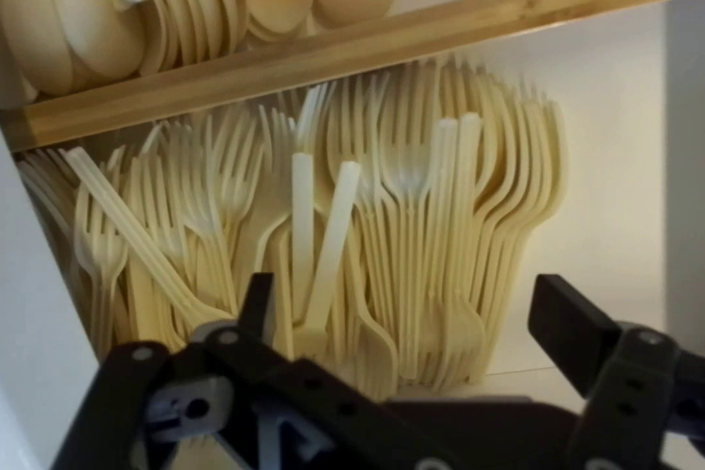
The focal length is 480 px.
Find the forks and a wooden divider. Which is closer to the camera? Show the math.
Forks: pixel (409, 196), depth ≈ 22.1 cm
Wooden divider: pixel (308, 59), depth ≈ 17.0 cm
Depths: 17.0 < 22.1
Answer: wooden divider
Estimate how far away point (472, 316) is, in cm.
24.7
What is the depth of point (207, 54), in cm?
20.3
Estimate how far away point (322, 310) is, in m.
0.25
